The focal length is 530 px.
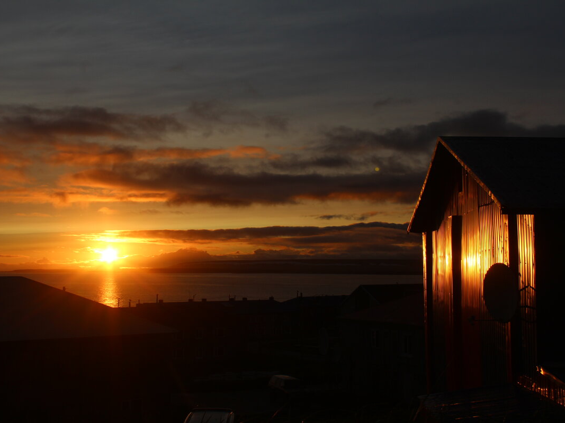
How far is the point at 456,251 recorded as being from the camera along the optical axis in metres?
14.1

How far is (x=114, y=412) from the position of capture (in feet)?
68.5

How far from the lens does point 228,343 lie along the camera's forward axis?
212 feet

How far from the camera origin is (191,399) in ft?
128

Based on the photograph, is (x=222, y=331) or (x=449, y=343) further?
(x=222, y=331)

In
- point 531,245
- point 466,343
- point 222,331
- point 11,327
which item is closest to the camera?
point 531,245

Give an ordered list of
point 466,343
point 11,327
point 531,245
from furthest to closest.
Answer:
point 11,327, point 466,343, point 531,245

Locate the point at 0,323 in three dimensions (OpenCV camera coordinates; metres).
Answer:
(-10.76, 4.30, 20.28)

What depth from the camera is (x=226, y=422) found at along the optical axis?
48.7ft

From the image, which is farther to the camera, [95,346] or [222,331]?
[222,331]

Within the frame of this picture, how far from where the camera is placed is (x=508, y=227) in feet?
34.0

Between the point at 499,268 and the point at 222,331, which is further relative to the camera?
the point at 222,331

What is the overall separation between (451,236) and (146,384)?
14198 millimetres

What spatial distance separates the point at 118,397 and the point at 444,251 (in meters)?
14.0

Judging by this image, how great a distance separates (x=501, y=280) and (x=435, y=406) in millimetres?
2672

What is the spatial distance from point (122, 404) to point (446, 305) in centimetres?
1362

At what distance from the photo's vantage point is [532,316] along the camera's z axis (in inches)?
385

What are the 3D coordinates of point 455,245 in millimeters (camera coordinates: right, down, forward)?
(4539, 896, 14011)

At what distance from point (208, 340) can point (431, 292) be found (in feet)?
164

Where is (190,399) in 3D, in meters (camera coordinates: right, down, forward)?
(-6.76, 13.89, 39.29)

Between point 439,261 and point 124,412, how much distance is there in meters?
13.9

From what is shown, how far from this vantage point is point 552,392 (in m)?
9.04

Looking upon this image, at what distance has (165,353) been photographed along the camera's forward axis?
21918 millimetres
